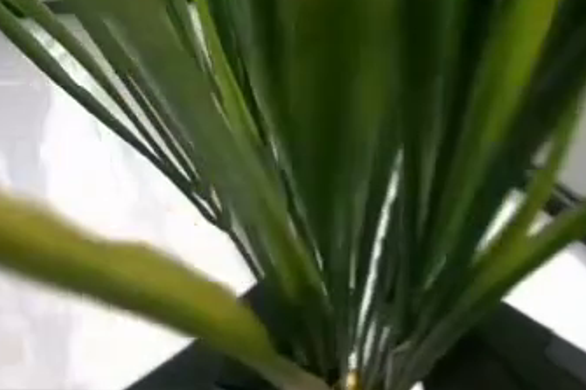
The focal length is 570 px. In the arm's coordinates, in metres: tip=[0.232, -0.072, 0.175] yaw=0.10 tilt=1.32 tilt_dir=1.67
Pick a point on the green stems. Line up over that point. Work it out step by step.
Green stems: pixel (341, 177)
Going straight down, the gripper lands: below the picture
Error right in the picture ≈ -0.008 m
Error up in the picture ≈ -0.018 m (as if seen from straight overhead; perspective puts the point's pixel above the landing spot)
Picture right, in the arm's axes = (cos(yaw), sin(yaw)) = (cos(0.10), sin(0.10)) = (0.995, 0.100)
Picture up, in the arm's axes = (-sin(yaw), cos(yaw)) = (-0.100, 0.995)
Move = error right * picture right + error up * picture up = -0.008 * (0.995, 0.100) + (-0.018) * (-0.100, 0.995) = (-0.006, -0.019) m
Target = tip + move = (0.232, -0.072) + (-0.006, -0.019) = (0.226, -0.091) m
Length of the move = sqrt((-0.006)^2 + (-0.019)^2) = 0.01992 m
Lined up before the move (within 0.02 m)? 0.01992 < 0.02, so yes
